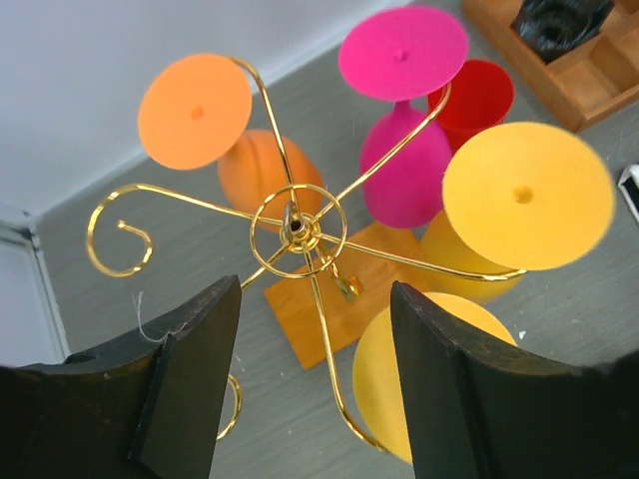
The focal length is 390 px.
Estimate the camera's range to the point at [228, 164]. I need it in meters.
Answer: 0.291
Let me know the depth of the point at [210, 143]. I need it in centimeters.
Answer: 22.6
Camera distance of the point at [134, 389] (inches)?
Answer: 2.6
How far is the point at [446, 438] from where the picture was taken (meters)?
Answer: 0.083
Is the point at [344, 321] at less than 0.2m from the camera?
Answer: no
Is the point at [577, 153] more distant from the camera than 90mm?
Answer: yes
